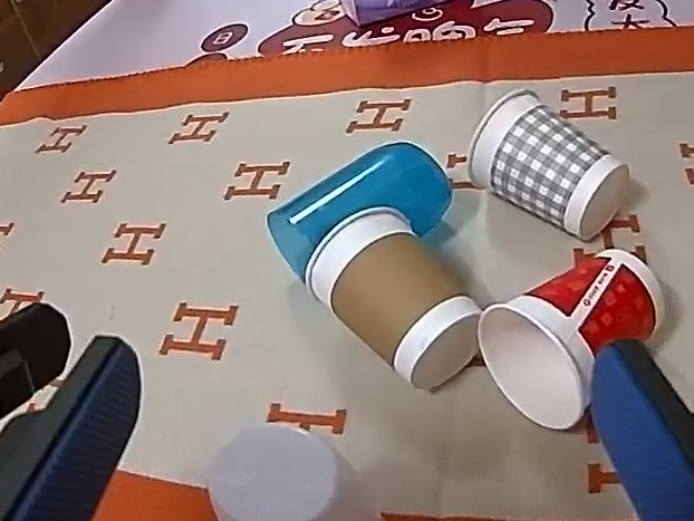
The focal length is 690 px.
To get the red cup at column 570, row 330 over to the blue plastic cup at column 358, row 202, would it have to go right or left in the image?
left
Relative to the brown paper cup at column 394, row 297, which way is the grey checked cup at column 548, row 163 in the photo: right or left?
right
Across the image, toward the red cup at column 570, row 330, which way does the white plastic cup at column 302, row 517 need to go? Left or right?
right
